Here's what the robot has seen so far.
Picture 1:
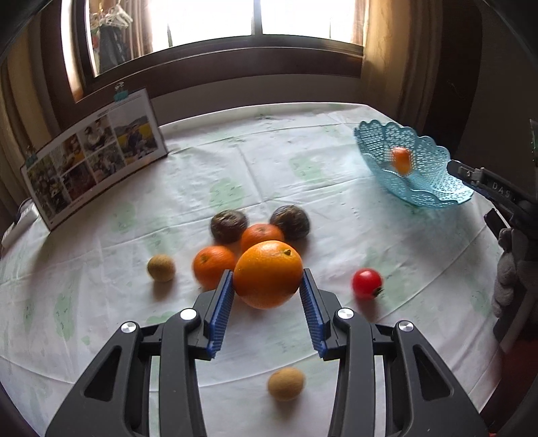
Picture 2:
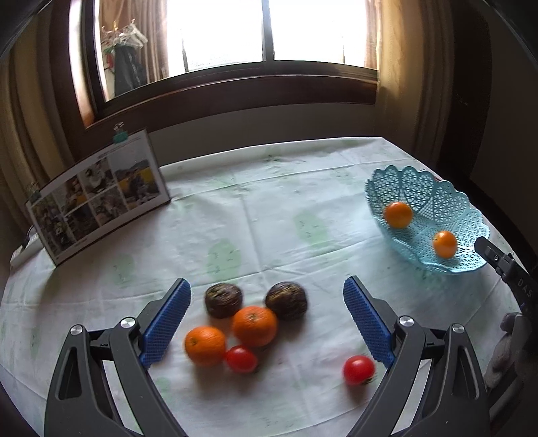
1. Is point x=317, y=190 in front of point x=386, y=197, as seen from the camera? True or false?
False
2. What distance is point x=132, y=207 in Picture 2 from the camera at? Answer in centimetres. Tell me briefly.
Its depth is about 31.2 centimetres.
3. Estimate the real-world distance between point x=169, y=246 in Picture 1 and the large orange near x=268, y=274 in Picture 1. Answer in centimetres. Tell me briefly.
That's roughly 15.4 centimetres.
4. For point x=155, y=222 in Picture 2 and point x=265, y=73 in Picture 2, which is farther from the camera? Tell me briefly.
Point x=265, y=73 in Picture 2 sits farther back.
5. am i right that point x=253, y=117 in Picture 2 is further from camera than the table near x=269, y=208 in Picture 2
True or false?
True
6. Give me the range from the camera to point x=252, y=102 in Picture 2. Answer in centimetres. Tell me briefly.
That's 63.0 centimetres.
